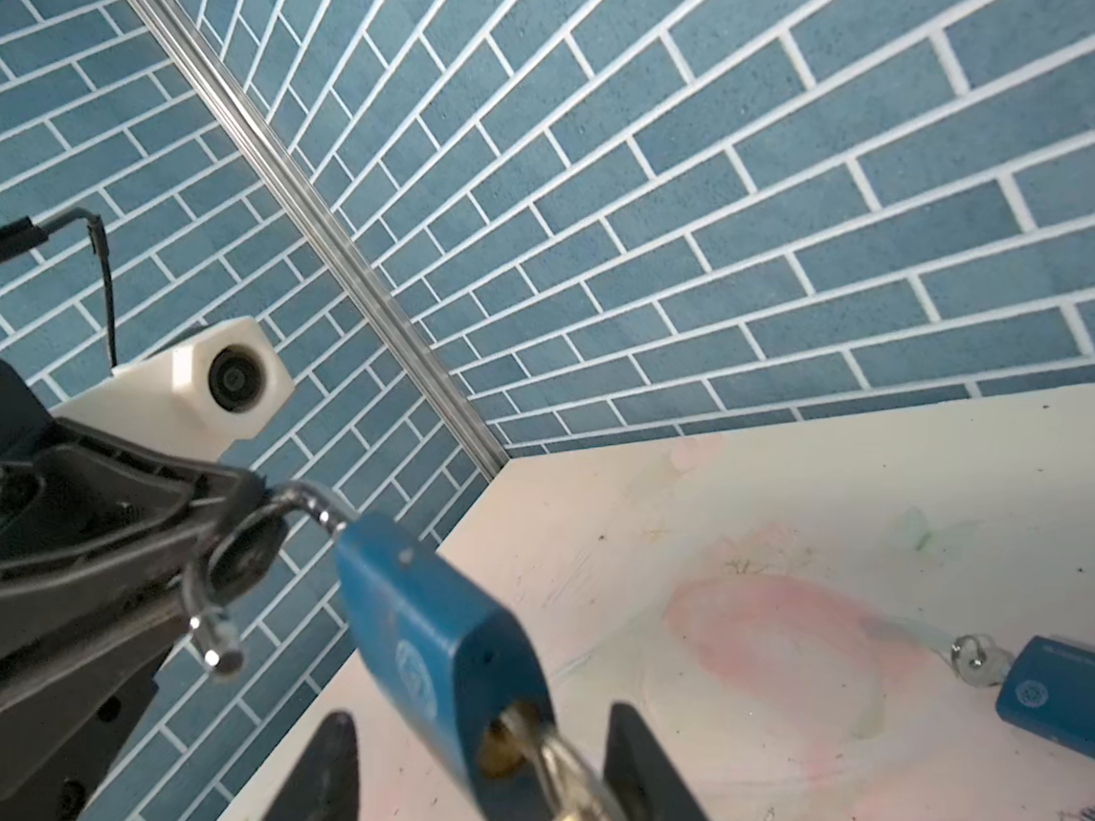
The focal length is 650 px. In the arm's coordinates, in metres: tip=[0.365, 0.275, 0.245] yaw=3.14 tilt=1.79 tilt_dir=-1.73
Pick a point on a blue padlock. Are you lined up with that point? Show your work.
Blue padlock: at (444, 647)
Going straight down, the gripper lands at: (463, 740)
Offset right in the image ≈ 0.008 m (measured parallel to the ground, though from here the point appears left of the landing spot)
Offset up in the image ≈ -0.006 m (measured parallel to the ground, though from here the point appears above the landing spot)
Image right, in the arm's axes = (cos(yaw), sin(yaw)) = (cos(3.14), sin(3.14)) = (-1.000, 0.002)
Image up, in the arm's axes = (-sin(yaw), cos(yaw)) = (-0.002, -1.000)
Move = offset right · image right + offset up · image up = 0.008 · (-1.000, 0.002) + (-0.006) · (-0.002, -1.000) = (-0.008, 0.006) m
Goal = tip + move = (0.365, 0.275) + (-0.008, 0.006) = (0.357, 0.281) m
Length of the move = √((-0.008)² + 0.006²) = 0.010 m
Lined up (within 0.02 m)? 0.010 < 0.02, so yes
